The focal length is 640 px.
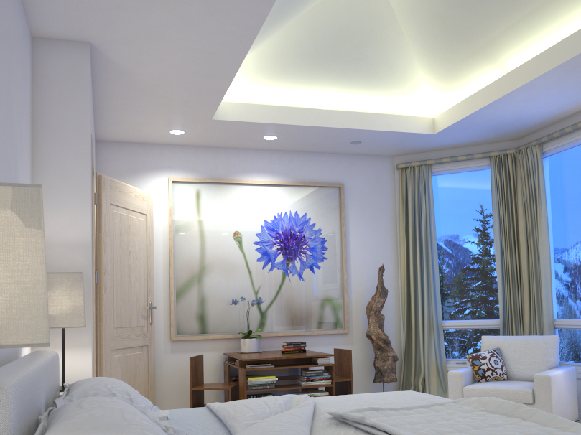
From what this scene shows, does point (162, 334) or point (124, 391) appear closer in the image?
point (124, 391)

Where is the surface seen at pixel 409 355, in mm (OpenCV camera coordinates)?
(1173, 1359, 6141)

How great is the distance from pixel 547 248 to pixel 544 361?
1.10 meters

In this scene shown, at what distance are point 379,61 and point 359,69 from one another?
0.18 m

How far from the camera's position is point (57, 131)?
3.58 m

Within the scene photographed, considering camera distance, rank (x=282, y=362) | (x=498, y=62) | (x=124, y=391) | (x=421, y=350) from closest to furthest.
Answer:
(x=124, y=391) → (x=498, y=62) → (x=282, y=362) → (x=421, y=350)

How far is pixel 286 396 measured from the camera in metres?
2.93

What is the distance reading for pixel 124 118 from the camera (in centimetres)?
508

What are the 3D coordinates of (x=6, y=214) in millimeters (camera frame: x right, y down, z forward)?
(-468, -4, 1071)

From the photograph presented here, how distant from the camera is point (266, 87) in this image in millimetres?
5322

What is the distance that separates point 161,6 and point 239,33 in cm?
49

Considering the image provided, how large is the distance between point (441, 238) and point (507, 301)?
2.96 ft

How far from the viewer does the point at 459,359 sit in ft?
19.6

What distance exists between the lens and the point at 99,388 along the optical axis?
2.41m

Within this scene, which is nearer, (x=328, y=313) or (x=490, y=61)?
(x=490, y=61)

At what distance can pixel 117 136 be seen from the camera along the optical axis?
18.3 ft

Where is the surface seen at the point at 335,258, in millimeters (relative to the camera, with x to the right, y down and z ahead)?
(433, 395, 6152)

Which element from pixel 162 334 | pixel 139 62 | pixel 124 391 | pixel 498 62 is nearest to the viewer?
pixel 124 391

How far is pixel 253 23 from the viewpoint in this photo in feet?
11.5

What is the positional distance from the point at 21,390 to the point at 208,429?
103 cm

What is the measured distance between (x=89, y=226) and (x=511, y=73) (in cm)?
312

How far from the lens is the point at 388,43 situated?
17.0 ft
